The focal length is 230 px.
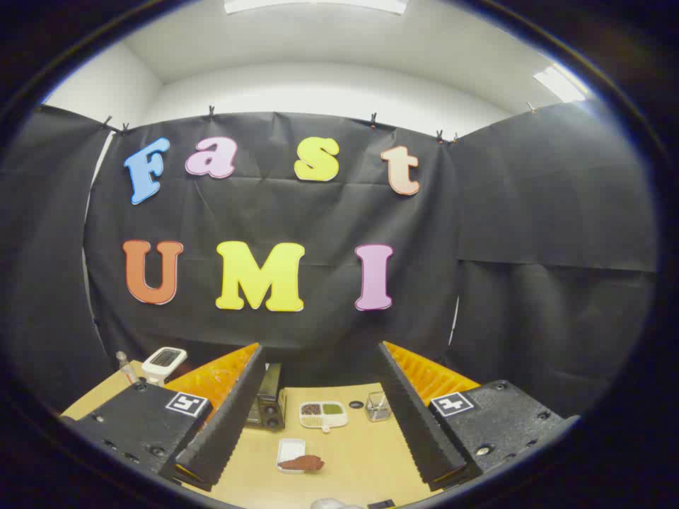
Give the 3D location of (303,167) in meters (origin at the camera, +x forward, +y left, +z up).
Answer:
(0.905, 0.151, 0.427)

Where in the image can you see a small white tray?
(289,449)

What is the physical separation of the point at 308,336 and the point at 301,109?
1.223 meters

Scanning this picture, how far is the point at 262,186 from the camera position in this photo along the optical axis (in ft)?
2.860

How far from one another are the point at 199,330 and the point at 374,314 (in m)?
0.751

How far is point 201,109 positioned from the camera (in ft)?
2.571

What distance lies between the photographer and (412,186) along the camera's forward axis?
3.258 feet

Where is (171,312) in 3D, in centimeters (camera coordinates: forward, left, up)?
(75.0, 71.5, -28.4)

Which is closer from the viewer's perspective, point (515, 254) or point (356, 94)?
point (515, 254)

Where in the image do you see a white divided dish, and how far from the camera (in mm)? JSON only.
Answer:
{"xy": [324, 415], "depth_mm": 587}

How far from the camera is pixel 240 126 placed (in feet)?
2.762

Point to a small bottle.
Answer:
[124,367]

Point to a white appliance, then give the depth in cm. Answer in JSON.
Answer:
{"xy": [163, 360], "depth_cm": 57.5}

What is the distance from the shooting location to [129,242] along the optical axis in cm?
69.9

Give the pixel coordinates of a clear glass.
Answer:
[378, 406]

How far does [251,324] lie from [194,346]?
1.006 feet

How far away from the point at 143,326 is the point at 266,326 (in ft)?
2.016

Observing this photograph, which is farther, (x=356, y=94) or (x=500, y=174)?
(x=356, y=94)

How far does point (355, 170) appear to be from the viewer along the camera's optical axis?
960 mm

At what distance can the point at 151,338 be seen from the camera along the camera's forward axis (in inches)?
27.49

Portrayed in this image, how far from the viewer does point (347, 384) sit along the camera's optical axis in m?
0.880

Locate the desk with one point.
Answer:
(359, 459)
